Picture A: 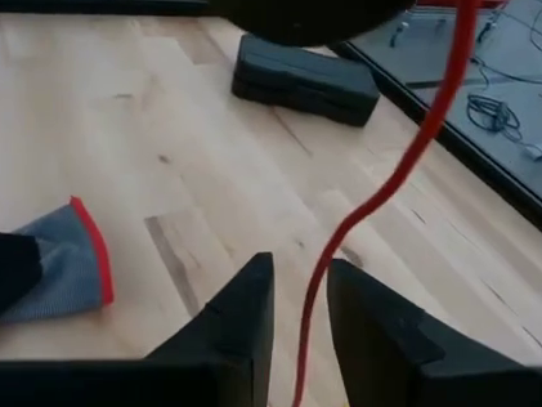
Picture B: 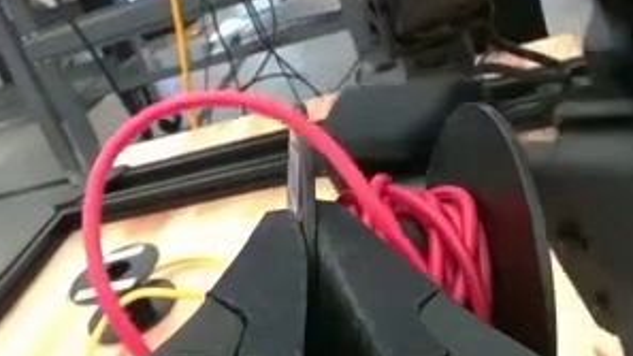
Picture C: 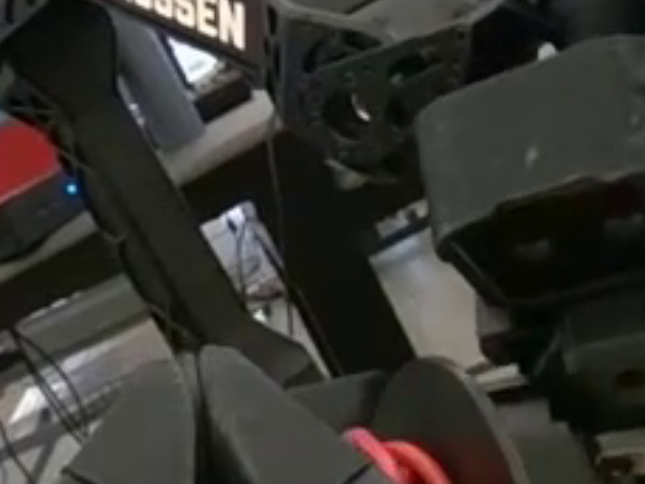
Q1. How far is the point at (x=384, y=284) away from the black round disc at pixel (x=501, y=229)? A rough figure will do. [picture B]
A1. Roughly 2 inches

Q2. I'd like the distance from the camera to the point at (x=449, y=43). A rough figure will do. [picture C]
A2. Roughly 11 inches

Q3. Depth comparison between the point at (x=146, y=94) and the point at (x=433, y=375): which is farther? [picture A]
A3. The point at (x=146, y=94)

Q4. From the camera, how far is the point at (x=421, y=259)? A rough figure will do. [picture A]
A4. Roughly 13 inches

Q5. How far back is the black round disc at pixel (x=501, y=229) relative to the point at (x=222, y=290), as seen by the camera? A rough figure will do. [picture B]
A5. Roughly 2 inches

